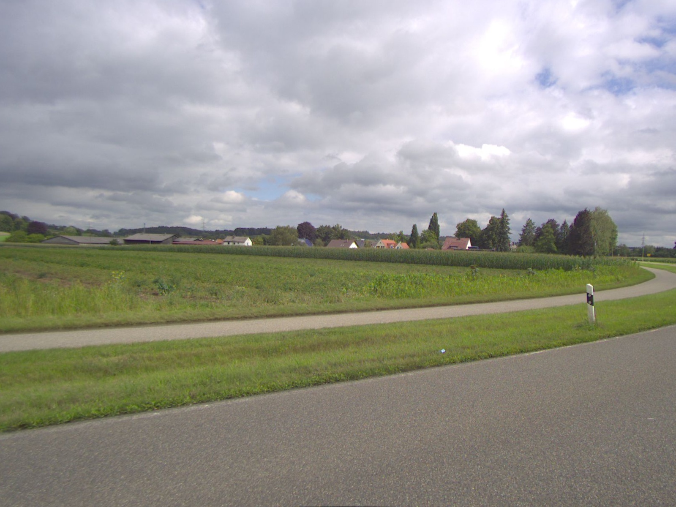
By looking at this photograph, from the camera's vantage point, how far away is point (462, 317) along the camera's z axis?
10.8 meters

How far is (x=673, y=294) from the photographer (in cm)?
1815

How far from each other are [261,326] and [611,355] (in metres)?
6.74

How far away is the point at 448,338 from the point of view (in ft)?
25.8

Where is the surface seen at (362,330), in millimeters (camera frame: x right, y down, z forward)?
(533, 1594, 8911)

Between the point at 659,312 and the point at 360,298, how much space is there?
867cm

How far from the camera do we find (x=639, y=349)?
7.10 m

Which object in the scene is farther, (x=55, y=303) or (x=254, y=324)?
(x=55, y=303)

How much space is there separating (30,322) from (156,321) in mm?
2487

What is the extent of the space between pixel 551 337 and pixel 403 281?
9.07 meters

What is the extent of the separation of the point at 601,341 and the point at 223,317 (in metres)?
8.39

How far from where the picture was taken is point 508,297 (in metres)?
16.9

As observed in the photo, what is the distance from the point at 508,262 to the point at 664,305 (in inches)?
1900

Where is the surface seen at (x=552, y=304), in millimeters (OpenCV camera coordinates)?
(7141, 1621, 13662)

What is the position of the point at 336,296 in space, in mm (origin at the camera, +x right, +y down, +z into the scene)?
(-30, 1427, 14201)

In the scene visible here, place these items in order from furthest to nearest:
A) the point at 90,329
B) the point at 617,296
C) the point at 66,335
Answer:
the point at 617,296, the point at 90,329, the point at 66,335

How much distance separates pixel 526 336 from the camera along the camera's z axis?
8008 mm

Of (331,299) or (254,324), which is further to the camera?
(331,299)

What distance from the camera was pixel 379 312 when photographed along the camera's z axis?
11877 millimetres

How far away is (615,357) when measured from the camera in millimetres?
6672

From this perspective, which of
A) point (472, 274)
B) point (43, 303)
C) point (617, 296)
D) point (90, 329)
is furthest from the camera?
point (472, 274)

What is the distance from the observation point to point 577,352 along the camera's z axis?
7.00 metres

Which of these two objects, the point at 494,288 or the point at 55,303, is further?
the point at 494,288
